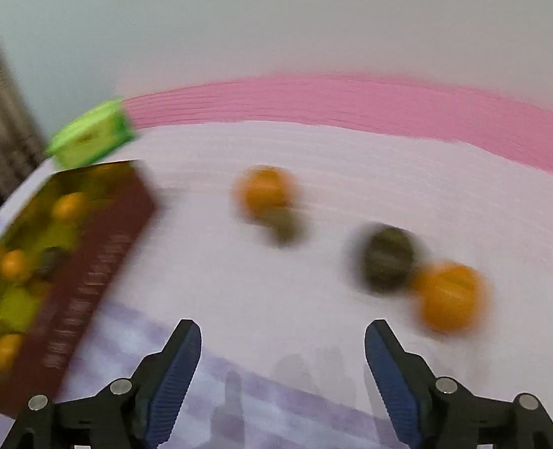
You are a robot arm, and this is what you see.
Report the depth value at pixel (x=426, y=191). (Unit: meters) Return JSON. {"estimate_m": 0.231}
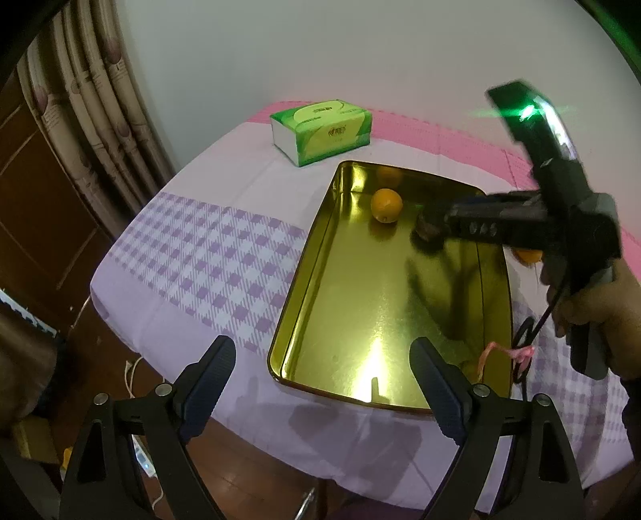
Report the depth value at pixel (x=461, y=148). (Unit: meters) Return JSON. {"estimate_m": 0.400}
